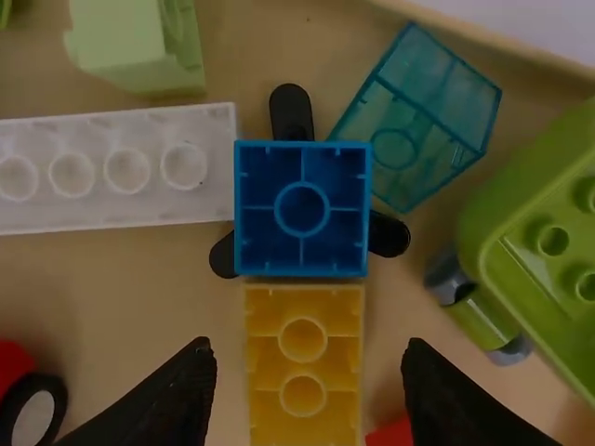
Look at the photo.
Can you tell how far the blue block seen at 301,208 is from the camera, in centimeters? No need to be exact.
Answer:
9 centimeters.
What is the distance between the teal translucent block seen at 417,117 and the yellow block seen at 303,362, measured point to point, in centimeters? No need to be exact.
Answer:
7 centimeters.
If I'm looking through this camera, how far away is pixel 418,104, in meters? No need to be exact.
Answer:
0.08 meters.
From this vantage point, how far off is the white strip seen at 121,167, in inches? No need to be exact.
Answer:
4 inches.
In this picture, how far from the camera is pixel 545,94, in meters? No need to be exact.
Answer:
0.11 meters.
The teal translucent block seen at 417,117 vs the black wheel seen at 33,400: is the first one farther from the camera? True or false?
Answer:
False.
